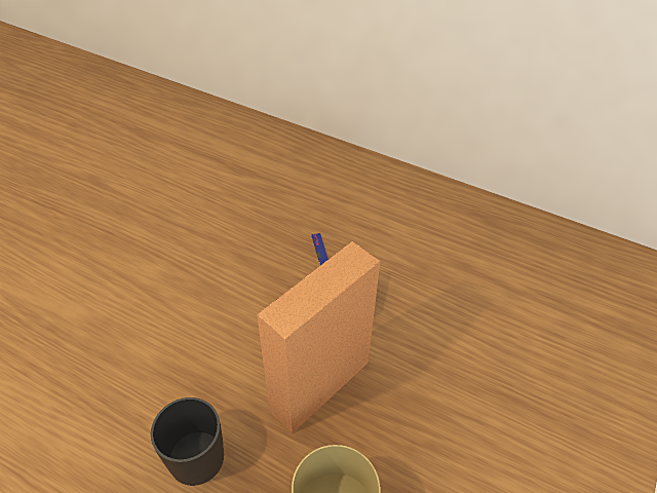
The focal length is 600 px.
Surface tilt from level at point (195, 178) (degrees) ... 0
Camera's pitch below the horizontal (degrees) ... 48
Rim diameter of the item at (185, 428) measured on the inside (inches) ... 2.7
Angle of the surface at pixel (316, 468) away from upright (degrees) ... 1
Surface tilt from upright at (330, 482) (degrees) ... 90
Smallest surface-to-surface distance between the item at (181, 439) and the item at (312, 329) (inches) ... 2.6
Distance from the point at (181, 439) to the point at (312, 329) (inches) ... 9.8
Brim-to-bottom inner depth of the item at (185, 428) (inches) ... 3.0
